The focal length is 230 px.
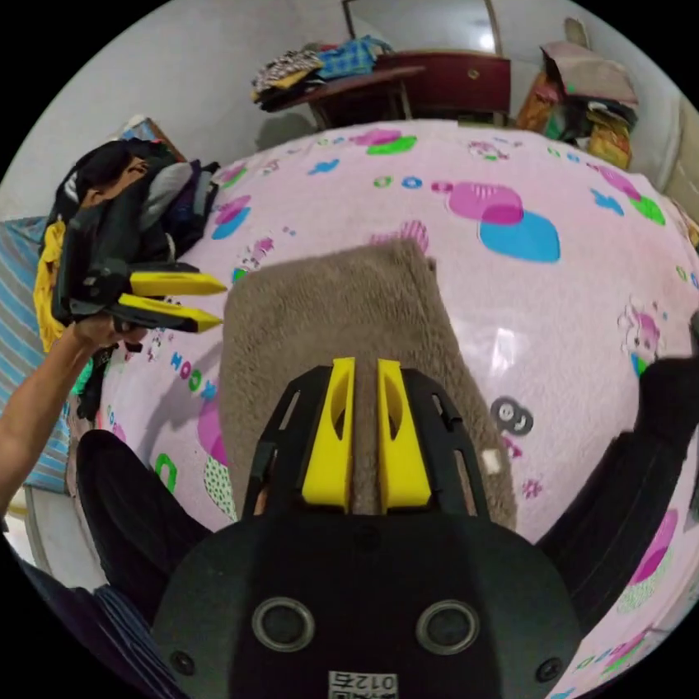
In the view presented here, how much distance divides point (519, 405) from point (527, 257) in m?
0.21

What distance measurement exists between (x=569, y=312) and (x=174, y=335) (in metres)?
0.73

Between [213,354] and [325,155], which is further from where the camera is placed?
[325,155]

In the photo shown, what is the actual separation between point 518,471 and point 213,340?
49.6 centimetres

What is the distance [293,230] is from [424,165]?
31.2 centimetres

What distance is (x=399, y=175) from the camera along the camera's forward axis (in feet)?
1.30

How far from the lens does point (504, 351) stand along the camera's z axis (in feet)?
0.73

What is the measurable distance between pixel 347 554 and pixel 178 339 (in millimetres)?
561

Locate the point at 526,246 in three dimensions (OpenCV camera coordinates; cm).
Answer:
(25.3, -15.4, 25.5)

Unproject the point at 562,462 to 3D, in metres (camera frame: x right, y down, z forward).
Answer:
(0.223, 0.117, 0.159)

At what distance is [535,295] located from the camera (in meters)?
0.23

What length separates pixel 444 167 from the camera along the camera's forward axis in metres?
0.37

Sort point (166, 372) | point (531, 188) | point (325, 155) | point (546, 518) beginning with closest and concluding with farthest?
1. point (546, 518)
2. point (531, 188)
3. point (166, 372)
4. point (325, 155)

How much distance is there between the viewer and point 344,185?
435 mm

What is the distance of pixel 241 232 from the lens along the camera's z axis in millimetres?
504

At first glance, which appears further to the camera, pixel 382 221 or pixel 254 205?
pixel 254 205

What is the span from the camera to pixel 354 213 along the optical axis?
38.4cm

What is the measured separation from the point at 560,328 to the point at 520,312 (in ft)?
0.18

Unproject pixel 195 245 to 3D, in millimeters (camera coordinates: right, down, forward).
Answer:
(-488, -328, 602)

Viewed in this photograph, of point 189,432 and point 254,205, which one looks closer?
point 189,432

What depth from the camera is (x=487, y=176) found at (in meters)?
0.33

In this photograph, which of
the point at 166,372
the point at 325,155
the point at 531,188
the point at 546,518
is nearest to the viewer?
the point at 546,518

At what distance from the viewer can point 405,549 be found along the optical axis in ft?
0.13
